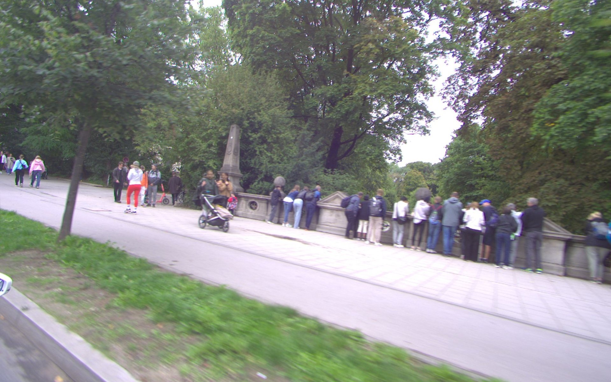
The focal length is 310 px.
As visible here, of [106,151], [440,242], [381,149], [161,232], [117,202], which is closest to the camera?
[161,232]

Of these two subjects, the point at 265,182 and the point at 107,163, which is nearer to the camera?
the point at 265,182

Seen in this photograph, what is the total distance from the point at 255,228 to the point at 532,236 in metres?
8.08

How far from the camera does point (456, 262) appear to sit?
8.47 metres

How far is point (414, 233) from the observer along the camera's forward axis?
10.0 m

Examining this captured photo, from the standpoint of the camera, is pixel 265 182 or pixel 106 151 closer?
pixel 265 182

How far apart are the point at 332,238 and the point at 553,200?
9403 millimetres

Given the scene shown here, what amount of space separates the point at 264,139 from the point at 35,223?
1048 cm

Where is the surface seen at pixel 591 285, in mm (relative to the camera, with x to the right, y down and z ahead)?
(6609, 1912, 7284)

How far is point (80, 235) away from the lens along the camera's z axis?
6278 mm

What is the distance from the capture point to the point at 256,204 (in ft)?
53.1

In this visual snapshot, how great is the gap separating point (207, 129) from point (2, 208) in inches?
334

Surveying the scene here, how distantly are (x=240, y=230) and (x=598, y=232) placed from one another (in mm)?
9479

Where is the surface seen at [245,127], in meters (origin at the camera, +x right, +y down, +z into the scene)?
(-2.93, -3.32, 15.09)

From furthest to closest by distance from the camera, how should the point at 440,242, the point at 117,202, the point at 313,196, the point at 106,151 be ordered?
the point at 106,151
the point at 117,202
the point at 313,196
the point at 440,242

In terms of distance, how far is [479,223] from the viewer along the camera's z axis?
877 cm

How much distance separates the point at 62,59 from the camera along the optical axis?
3816 millimetres

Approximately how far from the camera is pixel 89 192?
1937cm

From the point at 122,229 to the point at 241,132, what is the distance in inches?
334

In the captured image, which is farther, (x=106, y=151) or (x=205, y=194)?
(x=106, y=151)

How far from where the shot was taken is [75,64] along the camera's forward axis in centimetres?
398

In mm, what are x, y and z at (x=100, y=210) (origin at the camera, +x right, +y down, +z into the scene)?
(-7170, 357, 10886)

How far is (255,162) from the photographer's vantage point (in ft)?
49.0
